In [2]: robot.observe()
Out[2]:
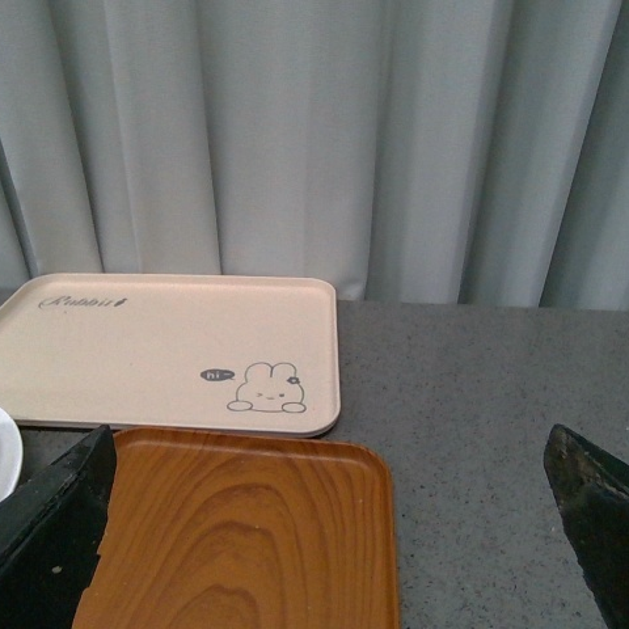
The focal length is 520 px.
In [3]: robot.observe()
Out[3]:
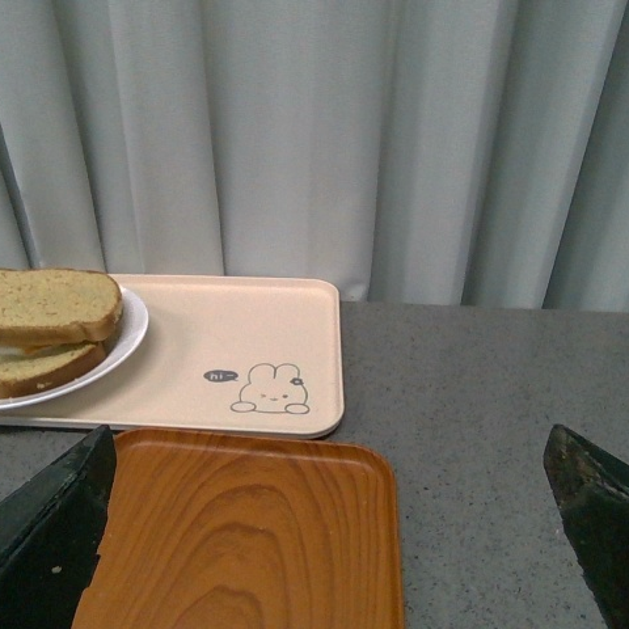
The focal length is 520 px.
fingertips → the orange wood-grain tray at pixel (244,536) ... 27.3cm
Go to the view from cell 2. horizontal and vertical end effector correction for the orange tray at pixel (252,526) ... Left by 2.5cm; down by 22.4cm
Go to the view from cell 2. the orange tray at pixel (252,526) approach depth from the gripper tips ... 15.8cm
